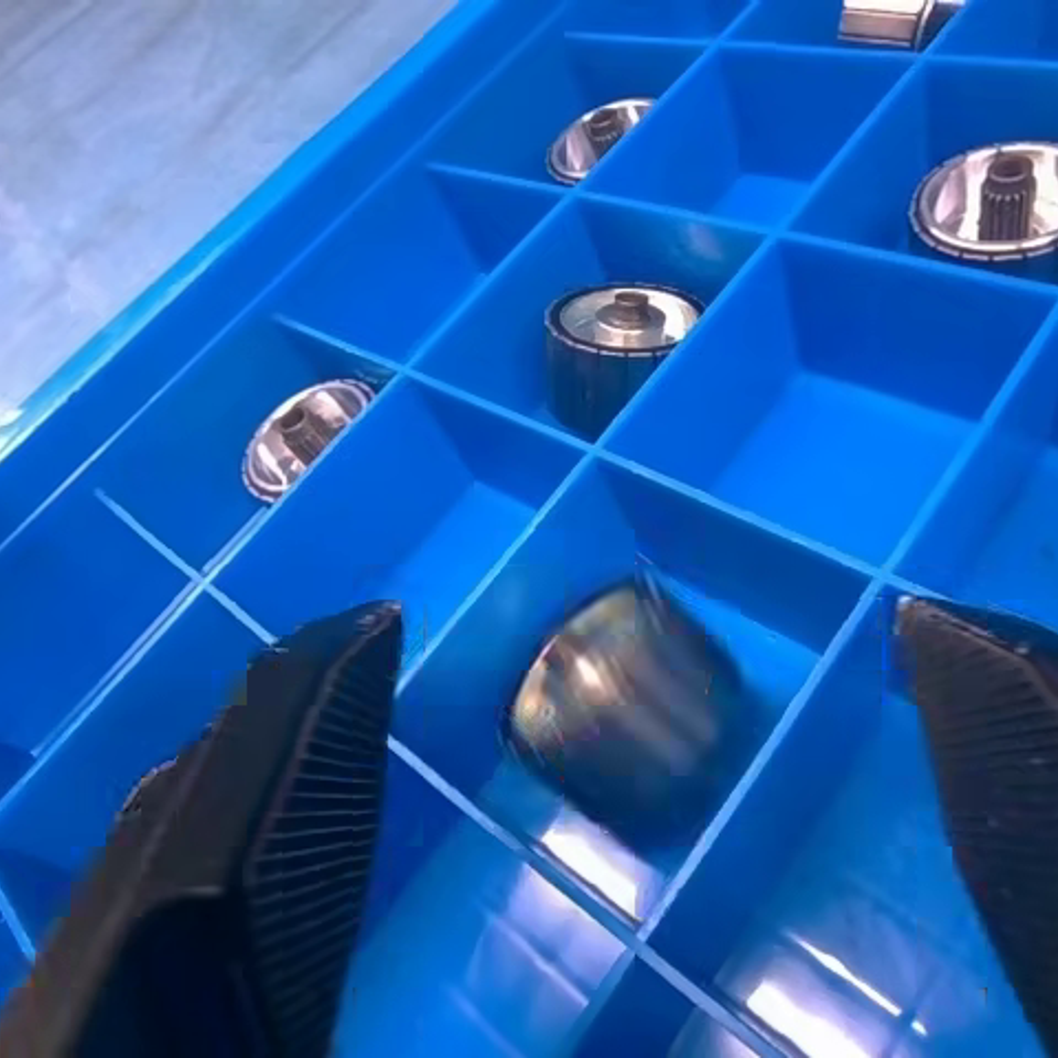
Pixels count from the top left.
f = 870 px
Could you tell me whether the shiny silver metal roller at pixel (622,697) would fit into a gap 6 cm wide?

Yes.

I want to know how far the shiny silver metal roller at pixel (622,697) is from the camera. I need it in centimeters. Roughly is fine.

13 cm.

